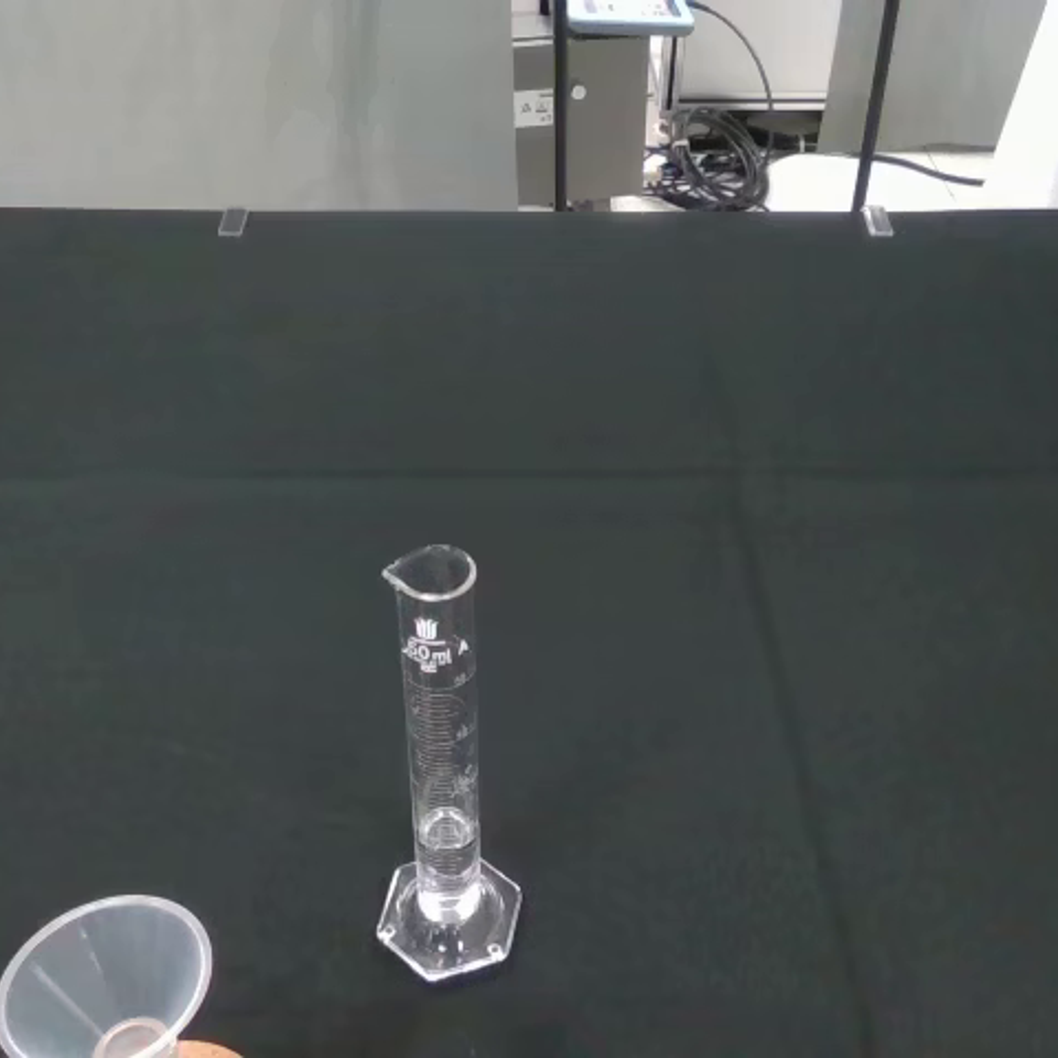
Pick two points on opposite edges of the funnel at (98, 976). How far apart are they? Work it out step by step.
Actual size ≈ 6.0 cm
Opposite edges: (3, 976), (208, 976)
Size in pixels = 208 - 3 = 205 px
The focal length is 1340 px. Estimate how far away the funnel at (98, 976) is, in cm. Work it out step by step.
Depth = focal length × actual size / size in pixels = 1340 × 6.0 / 205 = 39.2 cm
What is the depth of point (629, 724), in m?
0.654
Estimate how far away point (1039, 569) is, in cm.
74.5
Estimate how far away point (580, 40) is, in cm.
207.4
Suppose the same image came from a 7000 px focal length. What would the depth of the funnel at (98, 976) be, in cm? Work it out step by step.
Depth = focal length × actual size / size in pixels = 7000 × 6.0 / 205 = 204.9 cm
